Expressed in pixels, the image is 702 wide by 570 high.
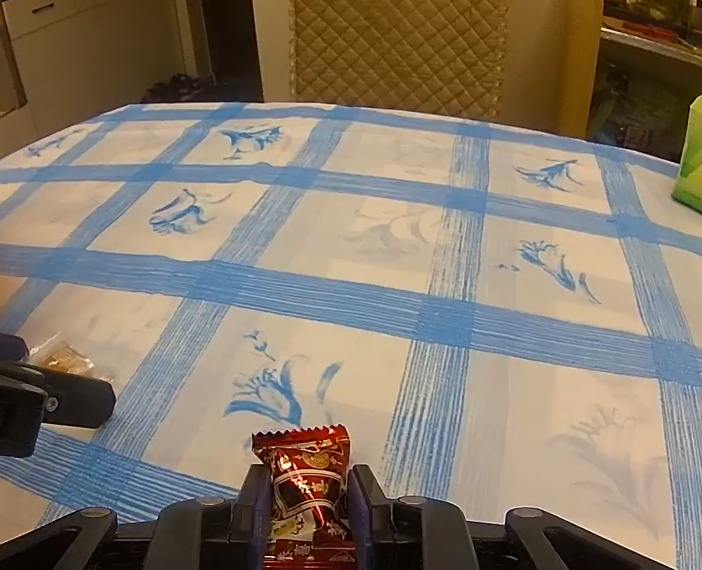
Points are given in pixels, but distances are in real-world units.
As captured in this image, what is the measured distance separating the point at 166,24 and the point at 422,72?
226.2cm

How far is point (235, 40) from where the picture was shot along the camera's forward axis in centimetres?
283.3

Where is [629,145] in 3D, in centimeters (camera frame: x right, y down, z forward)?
(60.7, -32.0, 100.0)

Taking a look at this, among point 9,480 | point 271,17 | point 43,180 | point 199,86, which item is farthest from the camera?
point 199,86

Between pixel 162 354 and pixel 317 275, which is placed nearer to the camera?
pixel 162 354

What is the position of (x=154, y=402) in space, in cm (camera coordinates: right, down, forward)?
(-7.8, 4.5, 19.3)

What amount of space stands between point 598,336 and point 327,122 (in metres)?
0.279

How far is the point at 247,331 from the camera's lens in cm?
22.3

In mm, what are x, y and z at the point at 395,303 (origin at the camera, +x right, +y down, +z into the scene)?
(20, 8, 237)

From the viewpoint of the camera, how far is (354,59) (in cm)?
96.6

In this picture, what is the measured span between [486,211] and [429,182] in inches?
1.82

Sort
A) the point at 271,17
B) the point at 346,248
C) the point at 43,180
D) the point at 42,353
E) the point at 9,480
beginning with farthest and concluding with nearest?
the point at 271,17
the point at 43,180
the point at 346,248
the point at 42,353
the point at 9,480

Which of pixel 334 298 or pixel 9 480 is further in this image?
pixel 334 298

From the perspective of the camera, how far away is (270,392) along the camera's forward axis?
19.7 centimetres

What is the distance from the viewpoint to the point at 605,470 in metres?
0.165

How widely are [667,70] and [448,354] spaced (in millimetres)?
1103

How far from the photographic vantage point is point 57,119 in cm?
199.7

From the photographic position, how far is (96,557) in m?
0.067

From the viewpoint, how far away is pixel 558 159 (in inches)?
14.25

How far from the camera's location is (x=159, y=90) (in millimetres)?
2582

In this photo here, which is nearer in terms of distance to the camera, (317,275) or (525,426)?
(525,426)

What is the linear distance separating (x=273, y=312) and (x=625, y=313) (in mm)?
169

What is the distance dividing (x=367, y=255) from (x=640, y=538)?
0.596 ft
